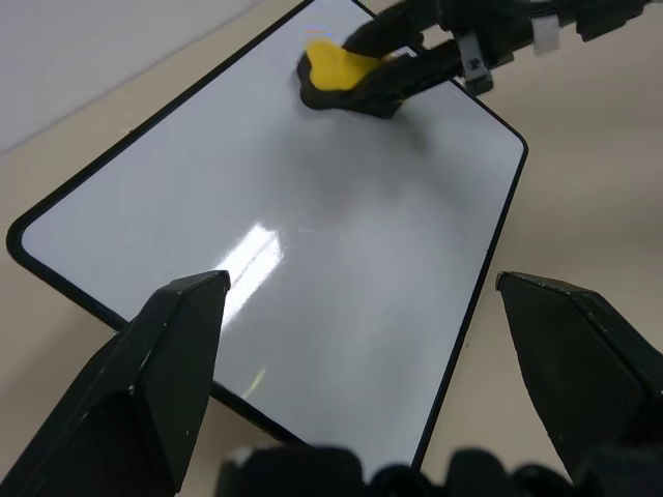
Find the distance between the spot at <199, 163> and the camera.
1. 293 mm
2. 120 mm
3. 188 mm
3. 188 mm

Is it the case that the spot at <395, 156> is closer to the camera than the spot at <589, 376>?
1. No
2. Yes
1. No

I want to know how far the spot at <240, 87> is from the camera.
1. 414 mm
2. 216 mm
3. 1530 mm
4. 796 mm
2. 216 mm

